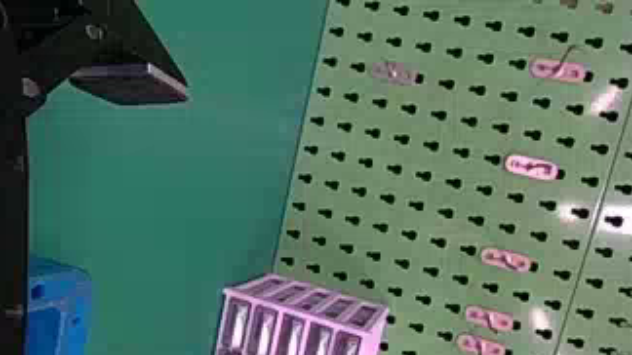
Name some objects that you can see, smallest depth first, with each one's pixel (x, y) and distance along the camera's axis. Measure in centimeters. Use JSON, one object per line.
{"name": "pink pegboard hook", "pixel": [562, 71], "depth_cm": 63.4}
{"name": "pink pegboard hook", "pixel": [545, 170], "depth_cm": 65.1}
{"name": "pink pegboard hook", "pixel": [513, 262], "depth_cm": 67.2}
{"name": "pink pegboard hook", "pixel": [476, 315], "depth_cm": 69.2}

